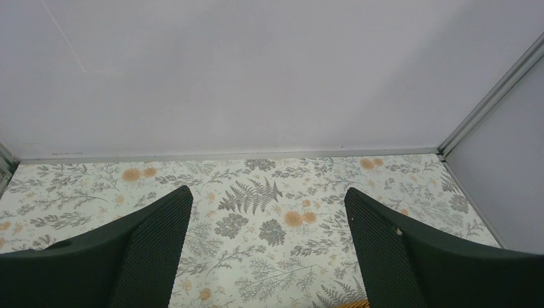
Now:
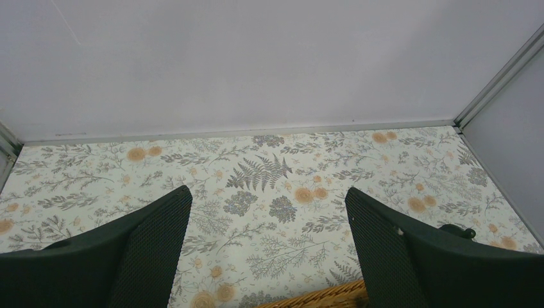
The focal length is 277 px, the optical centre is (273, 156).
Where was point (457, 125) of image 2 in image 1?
[441, 153]
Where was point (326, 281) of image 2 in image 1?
[313, 305]
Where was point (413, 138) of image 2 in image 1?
[399, 165]
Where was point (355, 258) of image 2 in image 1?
[341, 281]
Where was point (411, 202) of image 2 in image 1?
hidden
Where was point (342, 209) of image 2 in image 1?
[330, 233]
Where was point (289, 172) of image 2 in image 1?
[280, 196]
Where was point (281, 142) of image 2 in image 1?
[273, 166]
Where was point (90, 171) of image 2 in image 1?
[85, 191]
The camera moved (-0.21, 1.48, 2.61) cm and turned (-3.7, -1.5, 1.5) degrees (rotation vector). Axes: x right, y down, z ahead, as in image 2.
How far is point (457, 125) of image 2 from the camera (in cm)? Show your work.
Same point in image 1: (441, 153)
Lens distortion: small
Without the rotation = (441, 153) rotated by (3.7, 1.5, -1.5) degrees = (451, 130)
Disparity in x = 451 − 457 = -6 px, too small to triangulate
Depth ≈ 85.0 cm
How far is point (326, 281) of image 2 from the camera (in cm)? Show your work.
Same point in image 1: (313, 305)
Lens distortion: small
Without the rotation = (313, 305) rotated by (3.7, 1.5, -1.5) degrees = (323, 282)
Disparity in x = 323 − 326 = -3 px, too small to triangulate
Depth ≈ 50.6 cm
